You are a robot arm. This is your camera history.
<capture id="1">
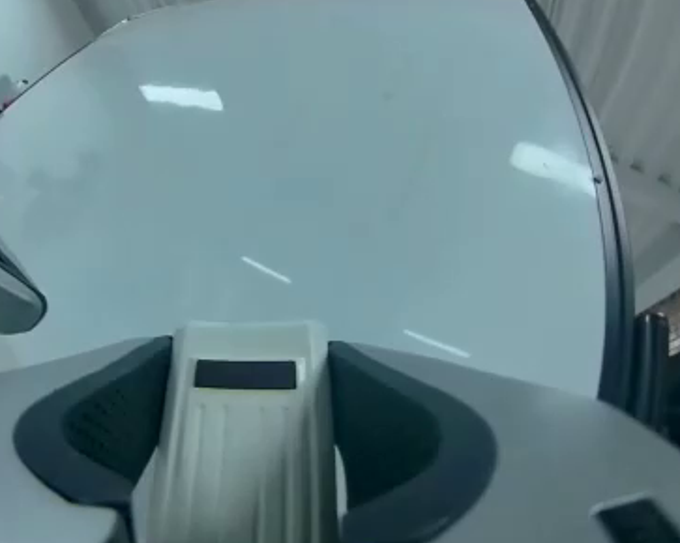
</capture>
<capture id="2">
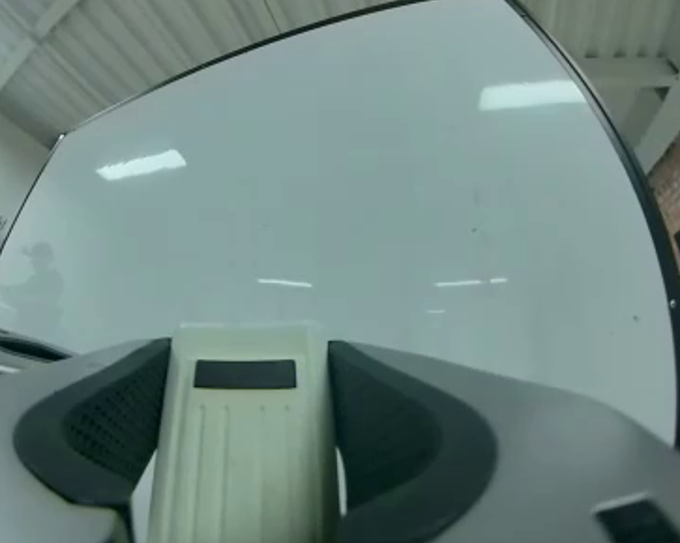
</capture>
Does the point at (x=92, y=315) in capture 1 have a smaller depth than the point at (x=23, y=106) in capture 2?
Yes
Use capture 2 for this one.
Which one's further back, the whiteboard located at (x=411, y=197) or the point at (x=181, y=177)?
The point at (x=181, y=177)
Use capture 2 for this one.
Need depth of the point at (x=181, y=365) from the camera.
8cm
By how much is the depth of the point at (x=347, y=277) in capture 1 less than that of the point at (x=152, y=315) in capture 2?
10cm
